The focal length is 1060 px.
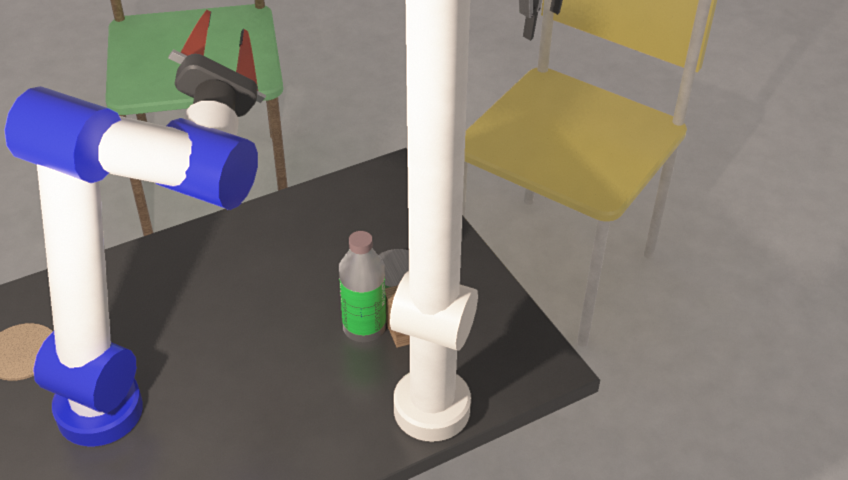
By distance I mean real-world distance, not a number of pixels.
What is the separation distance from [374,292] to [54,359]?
0.407 metres

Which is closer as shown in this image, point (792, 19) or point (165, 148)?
point (165, 148)

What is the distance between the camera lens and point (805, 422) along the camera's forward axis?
252.0cm

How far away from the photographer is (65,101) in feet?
3.673

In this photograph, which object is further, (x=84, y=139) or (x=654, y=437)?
(x=654, y=437)

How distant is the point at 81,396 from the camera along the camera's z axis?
128.1cm

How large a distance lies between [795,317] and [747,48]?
1232 millimetres

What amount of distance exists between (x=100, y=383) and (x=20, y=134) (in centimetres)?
32.7

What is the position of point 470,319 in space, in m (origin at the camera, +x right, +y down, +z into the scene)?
(0.055, 0.094, 1.259)

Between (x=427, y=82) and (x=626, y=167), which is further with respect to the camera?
(x=626, y=167)

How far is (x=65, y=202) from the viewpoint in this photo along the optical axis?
115.4cm

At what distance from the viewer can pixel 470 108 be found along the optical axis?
3.378 meters

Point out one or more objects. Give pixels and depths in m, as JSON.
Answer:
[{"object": "bottle", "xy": [362, 290], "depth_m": 1.400}]

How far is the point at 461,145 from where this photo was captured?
1.052 meters

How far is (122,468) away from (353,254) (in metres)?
0.392

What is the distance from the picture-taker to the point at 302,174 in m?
3.142

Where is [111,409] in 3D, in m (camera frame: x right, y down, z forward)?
(-0.387, 0.210, 1.318)

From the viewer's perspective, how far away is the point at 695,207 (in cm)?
305.5
